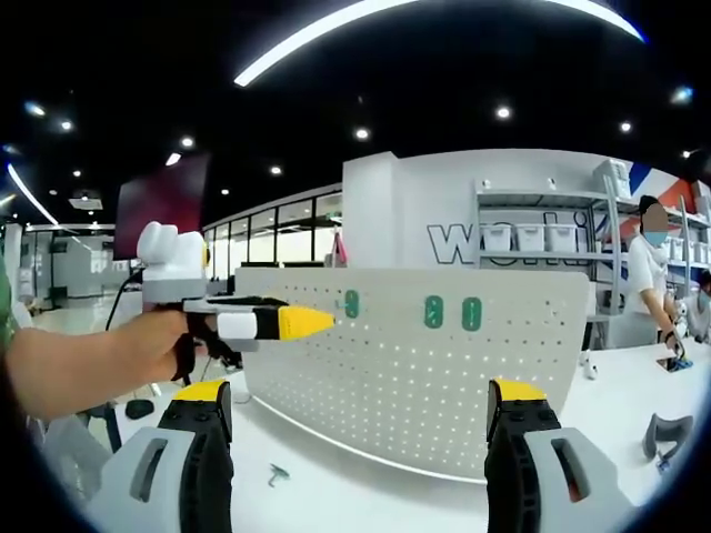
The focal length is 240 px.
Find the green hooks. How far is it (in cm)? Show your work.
Location: (433, 311)
Edge pixels: (433, 295), (433, 328)
Span in pixels = 328 − 295 = 33 px
True span ≈ 4.4 cm
Distance = focal length × true span / span in pixels = 240 × 4.4 / 33 = 32.0 cm
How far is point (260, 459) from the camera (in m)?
0.326
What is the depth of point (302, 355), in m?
0.433
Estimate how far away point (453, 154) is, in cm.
245.4
